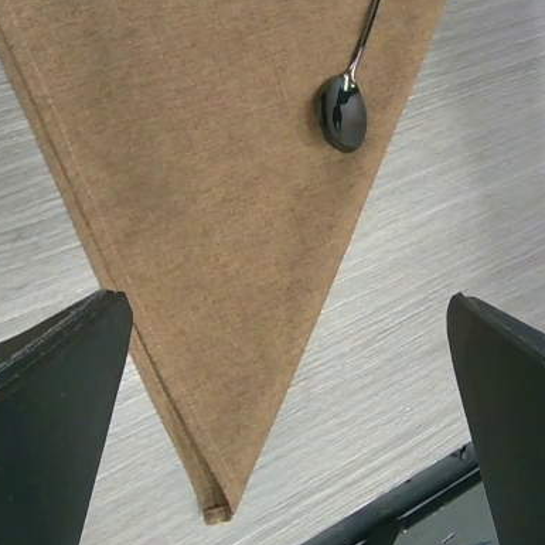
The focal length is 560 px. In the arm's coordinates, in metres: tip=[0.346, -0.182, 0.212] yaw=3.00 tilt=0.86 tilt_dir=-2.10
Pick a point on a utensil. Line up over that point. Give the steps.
Utensil: pixel (341, 111)
Spot straight below the gripper: (155, 237)
Error right in the image ≈ 0.113 m
Error up in the image ≈ 0.077 m
Image right, in the arm's axes = (cos(yaw), sin(yaw)) = (cos(3.00), sin(3.00)) = (-0.990, 0.141)
Image up, in the arm's axes = (-sin(yaw), cos(yaw)) = (-0.141, -0.990)
Move = error right × image right + error up × image up = 0.113 × (-0.990, 0.141) + 0.077 × (-0.141, -0.990) = (-0.123, -0.060) m
Target = tip + move = (0.346, -0.182) + (-0.123, -0.060) = (0.223, -0.242) m
Length of the move = √((-0.123)² + (-0.060)²) = 0.137 m
Lined up before moving (within 0.02 m)? 0.137 ≥ 0.02, so no
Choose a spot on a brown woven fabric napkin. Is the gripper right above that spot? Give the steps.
Brown woven fabric napkin: pixel (171, 30)
Spot straight below the gripper: (155, 237)
Error right in the image ≈ 0.011 m
Error up in the image ≈ 0.118 m
Image right, in the arm's axes = (cos(yaw), sin(yaw)) = (cos(3.00), sin(3.00)) = (-0.990, 0.141)
Image up, in the arm's axes = (-sin(yaw), cos(yaw)) = (-0.141, -0.990)
Move = error right × image right + error up × image up = 0.011 × (-0.990, 0.141) + 0.118 × (-0.141, -0.990) = (-0.028, -0.115) m
Target = tip + move = (0.346, -0.182) + (-0.028, -0.115) = (0.318, -0.297) m
Length of the move = √((-0.028)² + (-0.115)²) = 0.118 m
Lined up (within 0.02 m)? 0.118 ≥ 0.02, so no
